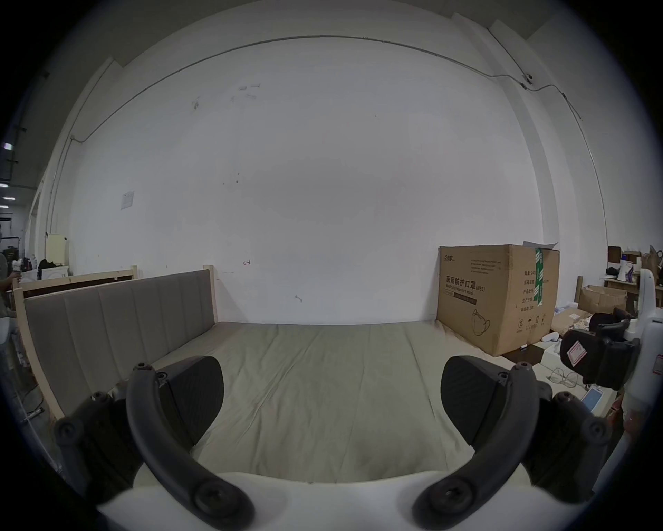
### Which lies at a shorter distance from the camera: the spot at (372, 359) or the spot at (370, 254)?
Comparing how far the spot at (372, 359) and the spot at (370, 254) are from the camera, the nearer is the spot at (372, 359).

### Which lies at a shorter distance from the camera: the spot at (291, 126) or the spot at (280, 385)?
Comparing how far the spot at (291, 126) and the spot at (280, 385) are from the camera, the nearer is the spot at (280, 385).

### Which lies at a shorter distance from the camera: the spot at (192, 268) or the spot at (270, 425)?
Comparing how far the spot at (192, 268) and the spot at (270, 425) are from the camera, the nearer is the spot at (270, 425).

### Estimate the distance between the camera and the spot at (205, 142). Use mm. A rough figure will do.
As far as I can tell, the spot at (205, 142) is 1111 millimetres from the camera.

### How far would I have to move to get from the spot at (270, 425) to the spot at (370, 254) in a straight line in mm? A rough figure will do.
Going straight from the spot at (270, 425) to the spot at (370, 254) covers 1025 millimetres.

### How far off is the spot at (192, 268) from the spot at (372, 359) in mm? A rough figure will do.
The 3D distance between the spot at (372, 359) and the spot at (192, 268) comes to 1279 millimetres.

